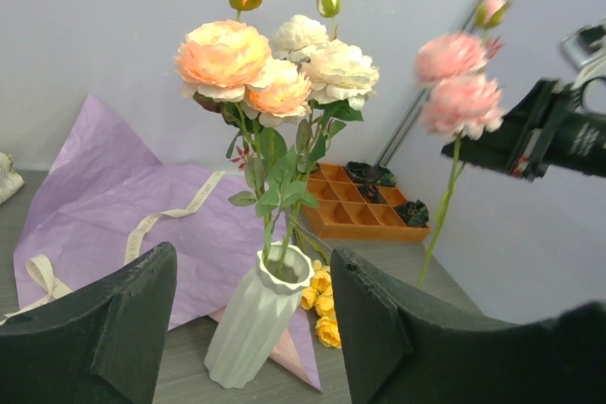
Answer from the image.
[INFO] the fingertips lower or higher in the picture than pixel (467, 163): lower
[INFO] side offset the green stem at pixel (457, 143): 9 inches to the right
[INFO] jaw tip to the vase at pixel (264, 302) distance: 11 inches
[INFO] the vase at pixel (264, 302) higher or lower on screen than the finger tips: lower
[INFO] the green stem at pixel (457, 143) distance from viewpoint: 16 inches
